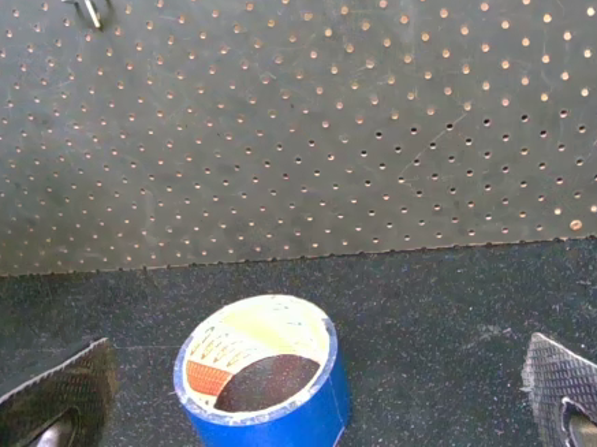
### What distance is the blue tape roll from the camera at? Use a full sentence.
The z-distance from the camera to the blue tape roll is 219mm.

